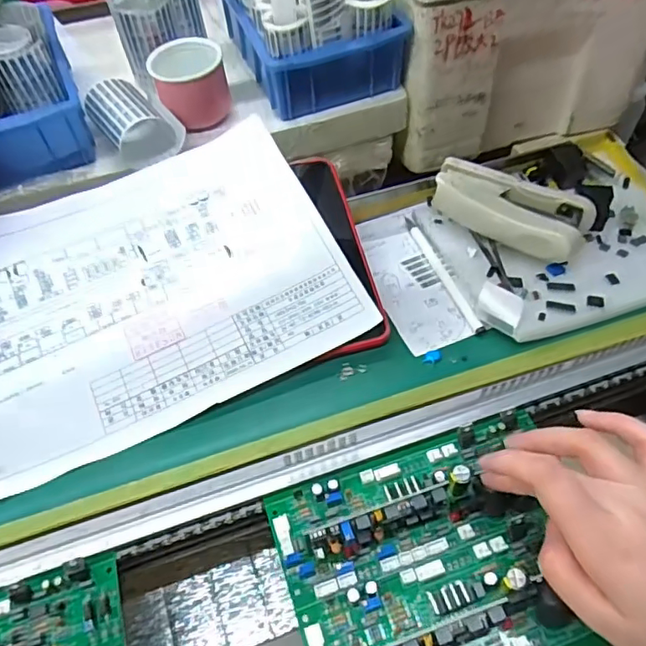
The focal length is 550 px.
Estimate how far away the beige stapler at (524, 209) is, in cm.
41.9
